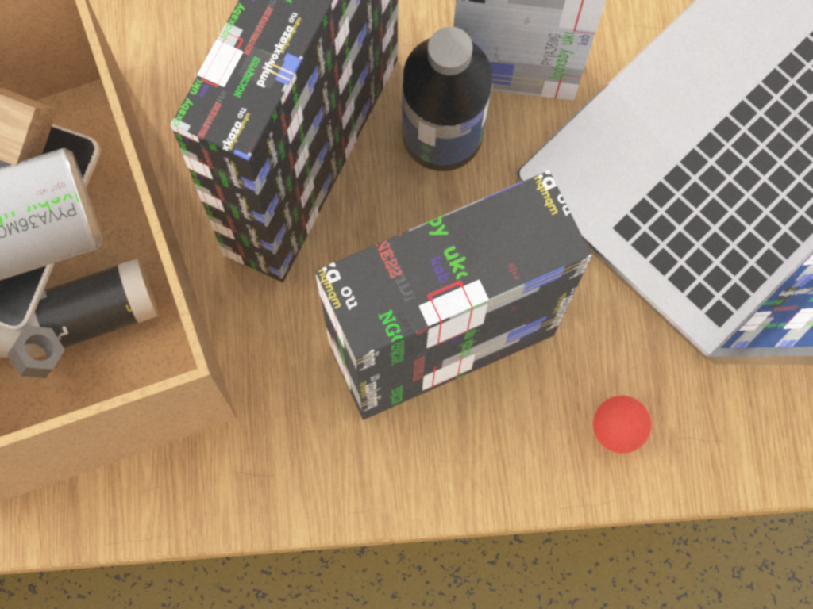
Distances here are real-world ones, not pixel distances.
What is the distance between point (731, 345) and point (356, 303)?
0.33 meters

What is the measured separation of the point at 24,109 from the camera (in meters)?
1.01

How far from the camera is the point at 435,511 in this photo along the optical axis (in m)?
1.08

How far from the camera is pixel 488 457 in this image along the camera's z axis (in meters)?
1.09

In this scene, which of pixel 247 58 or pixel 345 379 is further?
pixel 345 379

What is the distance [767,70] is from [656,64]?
0.285 ft

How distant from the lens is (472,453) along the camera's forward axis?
1094 mm

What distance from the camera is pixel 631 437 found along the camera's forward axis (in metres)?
1.06

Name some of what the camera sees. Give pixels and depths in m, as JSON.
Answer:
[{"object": "ball", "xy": [622, 424], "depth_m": 1.058}, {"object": "bottle", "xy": [445, 100], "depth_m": 1.026}]

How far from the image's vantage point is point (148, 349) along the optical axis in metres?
1.11

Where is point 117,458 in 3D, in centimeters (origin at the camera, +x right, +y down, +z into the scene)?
(-21.2, 11.4, 108.3)

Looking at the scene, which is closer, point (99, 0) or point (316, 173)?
point (316, 173)

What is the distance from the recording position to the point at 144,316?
108.6cm

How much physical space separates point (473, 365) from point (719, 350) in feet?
0.60

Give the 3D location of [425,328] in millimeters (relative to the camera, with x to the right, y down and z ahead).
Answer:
(11, 15, 889)

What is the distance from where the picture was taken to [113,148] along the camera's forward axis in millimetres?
1147

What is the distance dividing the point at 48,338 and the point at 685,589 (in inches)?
40.76

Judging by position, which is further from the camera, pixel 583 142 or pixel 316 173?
pixel 583 142
